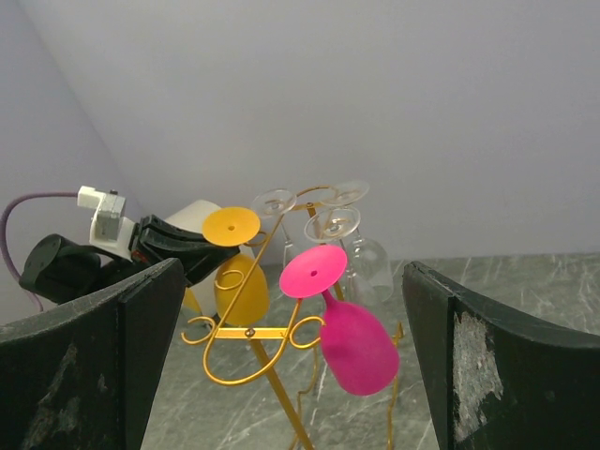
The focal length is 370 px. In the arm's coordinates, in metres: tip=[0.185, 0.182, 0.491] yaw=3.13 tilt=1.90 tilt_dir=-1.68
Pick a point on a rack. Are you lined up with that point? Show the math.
Rack: at (250, 335)
Spot straight below the gripper: below the image
Offset right in the image ≈ -0.096 m
Offset up in the image ≈ 0.118 m
Image right, in the arm's axes = (cos(yaw), sin(yaw)) = (cos(3.13), sin(3.13)) = (-1.000, 0.012)
Image up, in the arm's axes = (-sin(yaw), cos(yaw)) = (-0.012, -1.000)
Move = offset right * image right + offset up * image up = -0.096 * (-1.000, 0.012) + 0.118 * (-0.012, -1.000) = (0.095, -0.119) m
Goal = tip + move = (0.185, 0.182) + (0.095, -0.119) = (0.280, 0.063) m
Distance to move = sqrt(0.095^2 + (-0.119)^2) = 0.152 m
Lined up (within 0.02 m)? 0.152 >= 0.02, so no
